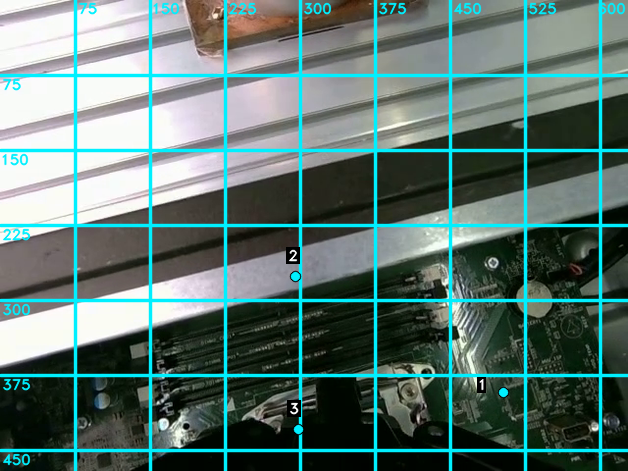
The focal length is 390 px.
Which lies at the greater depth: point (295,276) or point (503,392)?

point (503,392)

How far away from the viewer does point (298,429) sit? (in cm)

approx. 10.5 cm

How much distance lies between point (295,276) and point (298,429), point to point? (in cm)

approx. 6.3 cm

